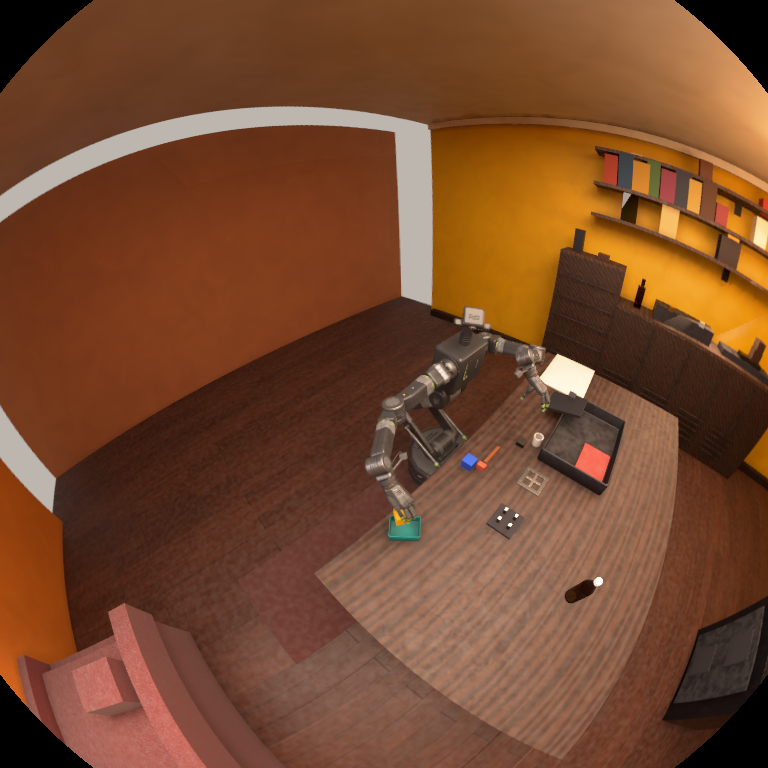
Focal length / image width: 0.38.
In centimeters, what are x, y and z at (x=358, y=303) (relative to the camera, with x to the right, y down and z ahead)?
(-41.5, -131.0, 459.1)

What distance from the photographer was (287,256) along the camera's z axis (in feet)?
11.087

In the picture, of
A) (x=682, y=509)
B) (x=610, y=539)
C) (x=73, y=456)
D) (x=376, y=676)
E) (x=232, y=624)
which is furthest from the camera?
(x=73, y=456)

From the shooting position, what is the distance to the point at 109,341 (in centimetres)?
215.4

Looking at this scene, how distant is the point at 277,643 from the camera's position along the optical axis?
1158 millimetres

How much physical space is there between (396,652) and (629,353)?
306.7 cm

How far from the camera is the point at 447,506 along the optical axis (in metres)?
1.202

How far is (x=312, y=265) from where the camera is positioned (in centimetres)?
370.0

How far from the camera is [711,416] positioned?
1.541 m

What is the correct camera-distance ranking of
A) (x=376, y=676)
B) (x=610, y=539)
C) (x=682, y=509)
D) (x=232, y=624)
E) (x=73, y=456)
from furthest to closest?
(x=73, y=456)
(x=682, y=509)
(x=232, y=624)
(x=376, y=676)
(x=610, y=539)

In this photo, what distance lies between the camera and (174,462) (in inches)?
89.87

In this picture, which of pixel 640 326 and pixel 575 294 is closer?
pixel 640 326

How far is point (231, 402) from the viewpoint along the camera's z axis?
9.817 ft

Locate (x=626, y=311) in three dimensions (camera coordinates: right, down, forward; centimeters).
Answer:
(230.3, -68.9, 202.0)

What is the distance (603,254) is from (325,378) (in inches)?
128.73

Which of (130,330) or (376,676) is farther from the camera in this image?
(130,330)

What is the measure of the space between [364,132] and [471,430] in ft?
13.984

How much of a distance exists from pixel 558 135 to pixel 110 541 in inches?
231.81

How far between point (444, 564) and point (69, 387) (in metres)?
3.962

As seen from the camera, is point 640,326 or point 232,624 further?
point 640,326

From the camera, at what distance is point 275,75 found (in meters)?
1.073

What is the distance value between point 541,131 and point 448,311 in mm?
2924

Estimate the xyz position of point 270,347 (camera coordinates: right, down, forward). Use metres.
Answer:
(-1.576, -0.507, 3.803)
